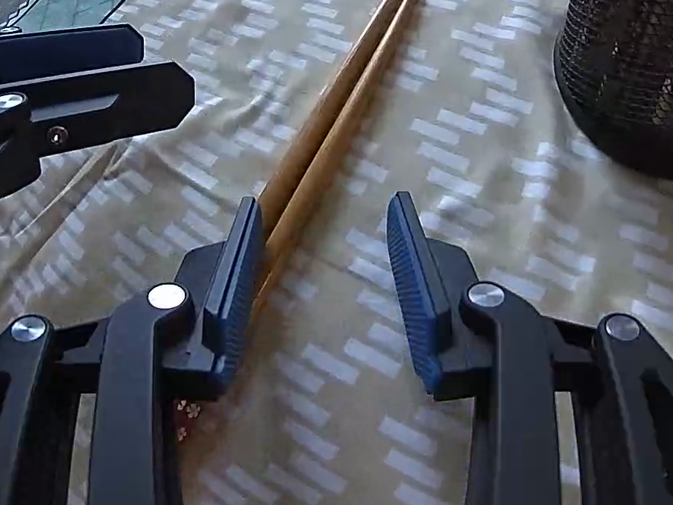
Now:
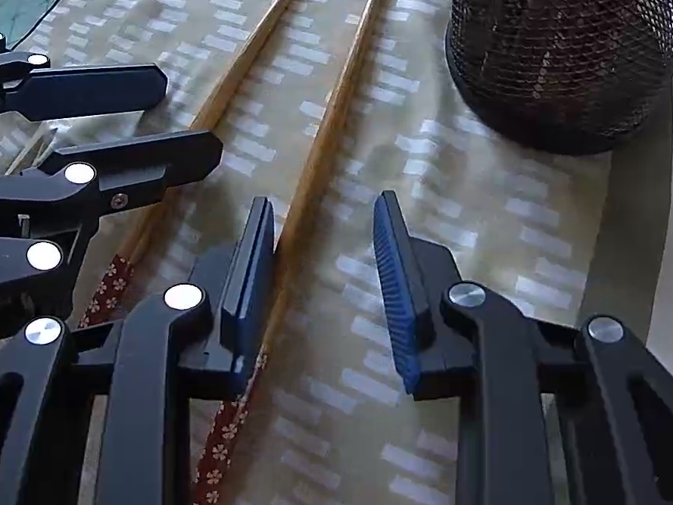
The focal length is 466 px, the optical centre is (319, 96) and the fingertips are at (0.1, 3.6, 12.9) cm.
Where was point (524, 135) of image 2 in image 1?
[635, 160]
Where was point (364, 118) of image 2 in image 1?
[478, 139]
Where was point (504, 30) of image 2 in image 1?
[625, 54]
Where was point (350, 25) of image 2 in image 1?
[456, 41]
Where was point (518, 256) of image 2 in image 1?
[631, 280]
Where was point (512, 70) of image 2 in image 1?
[633, 94]
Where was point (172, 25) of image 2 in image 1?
[261, 31]
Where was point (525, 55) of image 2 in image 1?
[646, 80]
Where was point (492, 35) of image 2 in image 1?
[613, 58]
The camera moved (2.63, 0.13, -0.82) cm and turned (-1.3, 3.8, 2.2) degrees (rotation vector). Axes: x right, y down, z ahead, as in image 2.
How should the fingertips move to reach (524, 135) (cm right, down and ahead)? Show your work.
In image 1: (635, 160)
Lens distortion: too large to triangulate
Depth by eye ≈ 13.0 cm
Right of the camera ≈ 6.2 cm
Down from the camera ≈ 1.2 cm
Offset = (right, down, depth) − fingertips = (6.2, 1.2, 13.0) − (0.1, 3.6, 12.9) = (6.1, -2.4, 0.1) cm
Would the fingertips close on that exact spot? no
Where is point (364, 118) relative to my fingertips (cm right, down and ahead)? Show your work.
In image 1: (478, 139)
Lens distortion: too large to triangulate
Depth by eye ≈ 14.9 cm
Right of the camera = (x − centre x) × depth / focal length = (364 − 319) × 14.9 / 466 = 1.4 cm
Down from the camera = (y − centre y) × depth / focal length = (118 − 96) × 14.9 / 466 = 0.7 cm
Offset = (right, down, depth) − fingertips = (1.4, 0.7, 14.9) − (0.1, 3.6, 12.9) = (1.3, -2.9, 2.0) cm
Would the fingertips close on that exact spot? no
